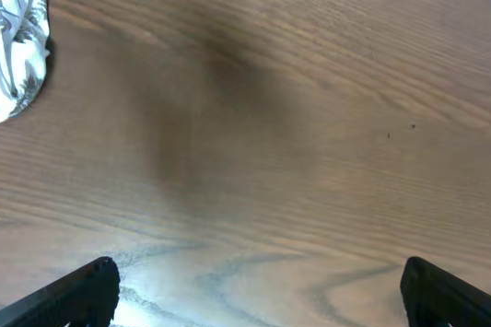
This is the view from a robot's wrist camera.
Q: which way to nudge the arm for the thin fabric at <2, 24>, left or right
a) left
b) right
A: a
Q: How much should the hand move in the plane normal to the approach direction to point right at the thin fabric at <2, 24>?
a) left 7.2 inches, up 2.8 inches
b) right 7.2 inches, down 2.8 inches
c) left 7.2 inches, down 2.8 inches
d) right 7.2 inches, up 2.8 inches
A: a
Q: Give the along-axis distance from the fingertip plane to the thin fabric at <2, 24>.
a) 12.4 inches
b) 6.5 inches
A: b
